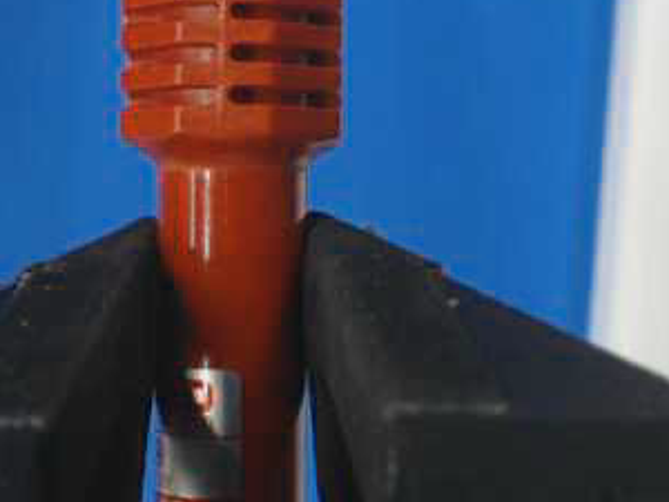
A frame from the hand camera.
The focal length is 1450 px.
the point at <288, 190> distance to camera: 0.15 m
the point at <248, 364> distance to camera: 0.15 m
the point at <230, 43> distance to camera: 0.15 m
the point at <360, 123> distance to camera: 0.31 m
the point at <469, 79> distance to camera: 0.31 m
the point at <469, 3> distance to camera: 0.31 m
